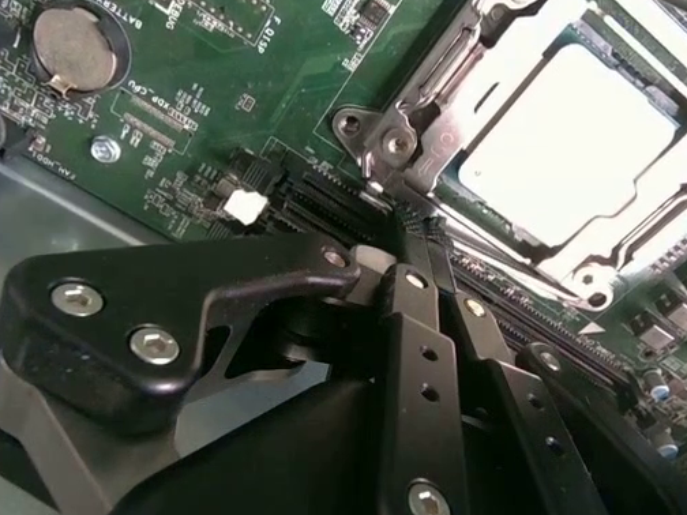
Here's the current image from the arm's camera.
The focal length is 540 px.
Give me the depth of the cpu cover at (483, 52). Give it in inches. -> 4.9
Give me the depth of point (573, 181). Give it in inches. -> 5.4
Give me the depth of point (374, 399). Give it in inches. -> 3.2
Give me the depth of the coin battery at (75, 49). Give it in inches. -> 5.3
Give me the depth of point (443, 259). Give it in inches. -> 5.3
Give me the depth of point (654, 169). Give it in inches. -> 5.3
